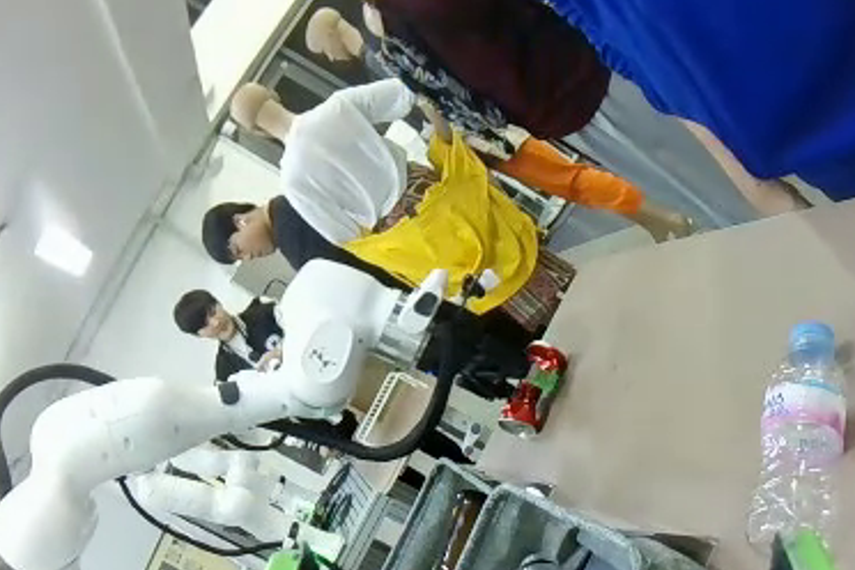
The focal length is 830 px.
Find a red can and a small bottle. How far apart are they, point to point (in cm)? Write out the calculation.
Red can: at (534, 389), depth ≈ 105.1 cm
Small bottle: at (798, 428), depth ≈ 49.5 cm
Gap across the image ≈ 15.6 cm
Depth gap = 105.1 - 49.5 = 55.6 cm
Straight-line distance = √(gap across the image² + depth gap²) = √(15.6² + 55.6²) = 57.7 cm
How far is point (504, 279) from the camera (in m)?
2.646
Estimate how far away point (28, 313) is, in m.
3.892
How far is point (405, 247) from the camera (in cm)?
252.3
